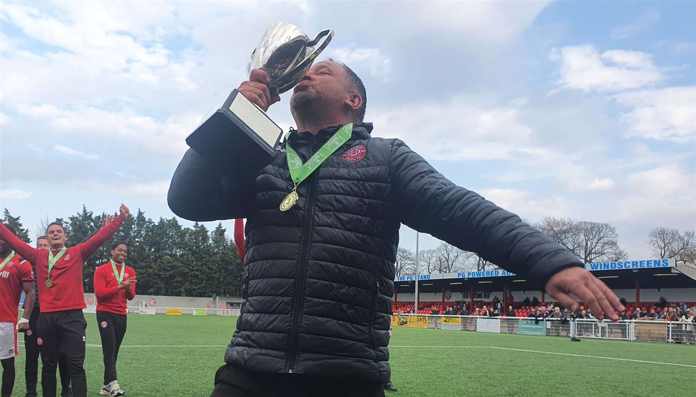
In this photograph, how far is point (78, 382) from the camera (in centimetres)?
609

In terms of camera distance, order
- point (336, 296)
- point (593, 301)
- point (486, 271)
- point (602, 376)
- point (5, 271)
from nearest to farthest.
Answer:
1. point (593, 301)
2. point (336, 296)
3. point (5, 271)
4. point (602, 376)
5. point (486, 271)

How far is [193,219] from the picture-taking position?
2641 mm

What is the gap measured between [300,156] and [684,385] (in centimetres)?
944

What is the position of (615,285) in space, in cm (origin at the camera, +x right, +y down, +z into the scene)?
(1809, 588, 3912)

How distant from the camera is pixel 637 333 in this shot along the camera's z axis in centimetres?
2438

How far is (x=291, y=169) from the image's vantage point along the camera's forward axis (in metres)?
2.42

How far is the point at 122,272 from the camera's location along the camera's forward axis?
837 cm

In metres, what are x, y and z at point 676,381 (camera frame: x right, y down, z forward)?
(5.57, 3.10, 9.80)

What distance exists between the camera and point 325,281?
223cm

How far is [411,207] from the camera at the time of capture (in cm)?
231

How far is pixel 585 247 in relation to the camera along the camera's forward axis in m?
55.1

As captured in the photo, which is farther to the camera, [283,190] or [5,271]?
[5,271]

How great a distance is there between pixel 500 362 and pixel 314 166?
443 inches

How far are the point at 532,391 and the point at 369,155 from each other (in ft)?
23.2

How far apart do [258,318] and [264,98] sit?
89 cm

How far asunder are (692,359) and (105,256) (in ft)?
255

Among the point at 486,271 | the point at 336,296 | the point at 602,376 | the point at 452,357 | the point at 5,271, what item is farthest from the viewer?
the point at 486,271

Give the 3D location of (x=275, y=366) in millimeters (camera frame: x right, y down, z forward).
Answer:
(-272, 630, 2166)

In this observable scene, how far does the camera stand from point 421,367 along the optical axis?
36.7ft

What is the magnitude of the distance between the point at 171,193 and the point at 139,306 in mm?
55215

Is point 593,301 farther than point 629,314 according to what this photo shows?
No

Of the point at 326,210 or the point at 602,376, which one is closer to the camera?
the point at 326,210
